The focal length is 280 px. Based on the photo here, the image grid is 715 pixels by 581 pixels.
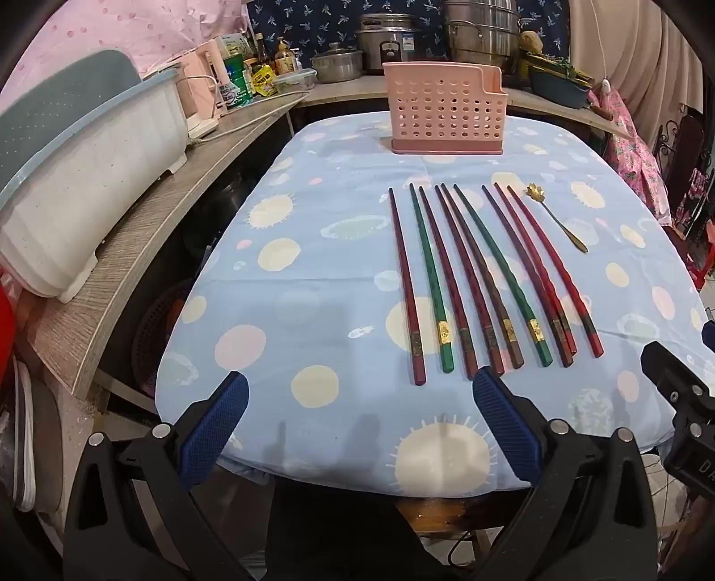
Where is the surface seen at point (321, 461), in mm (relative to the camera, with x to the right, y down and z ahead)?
(-24, 113, 154)

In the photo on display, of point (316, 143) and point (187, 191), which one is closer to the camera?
point (187, 191)

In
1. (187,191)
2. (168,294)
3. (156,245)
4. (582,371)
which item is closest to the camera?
(582,371)

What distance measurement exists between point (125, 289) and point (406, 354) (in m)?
0.276

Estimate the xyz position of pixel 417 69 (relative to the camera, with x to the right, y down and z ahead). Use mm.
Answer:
(79, -297, 276)

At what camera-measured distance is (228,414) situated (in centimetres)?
8.7

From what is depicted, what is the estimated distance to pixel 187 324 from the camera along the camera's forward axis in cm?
24.0

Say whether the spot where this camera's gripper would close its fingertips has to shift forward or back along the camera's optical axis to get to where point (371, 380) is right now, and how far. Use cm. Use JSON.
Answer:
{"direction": "forward", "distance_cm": 5.5}

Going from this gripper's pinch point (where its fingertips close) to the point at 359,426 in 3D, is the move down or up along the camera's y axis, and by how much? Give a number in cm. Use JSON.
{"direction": "down", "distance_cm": 5.6}

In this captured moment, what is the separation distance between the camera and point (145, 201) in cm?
31.8

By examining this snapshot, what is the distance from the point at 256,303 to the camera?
24.4cm

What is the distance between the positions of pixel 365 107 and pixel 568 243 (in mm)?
628

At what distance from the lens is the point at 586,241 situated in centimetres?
23.2

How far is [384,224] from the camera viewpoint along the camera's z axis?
0.286 metres

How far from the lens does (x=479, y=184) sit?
0.311 m

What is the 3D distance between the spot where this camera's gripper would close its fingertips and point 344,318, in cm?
9.2

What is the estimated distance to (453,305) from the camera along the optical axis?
8.40 inches

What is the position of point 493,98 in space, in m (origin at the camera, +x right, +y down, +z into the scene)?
(0.198, -0.281, 0.294)

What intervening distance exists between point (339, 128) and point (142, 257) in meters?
0.449

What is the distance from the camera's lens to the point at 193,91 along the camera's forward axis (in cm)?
45.8

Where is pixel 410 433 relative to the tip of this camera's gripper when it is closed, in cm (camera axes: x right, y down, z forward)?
(3.4, 5.8, 2.8)

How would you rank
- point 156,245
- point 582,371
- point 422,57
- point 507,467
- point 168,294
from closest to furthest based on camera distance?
1. point 507,467
2. point 582,371
3. point 156,245
4. point 168,294
5. point 422,57

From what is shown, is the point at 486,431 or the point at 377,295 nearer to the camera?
the point at 486,431

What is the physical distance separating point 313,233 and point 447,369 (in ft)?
0.648

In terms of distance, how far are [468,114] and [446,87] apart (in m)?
0.054

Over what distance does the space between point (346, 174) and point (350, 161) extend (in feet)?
0.141
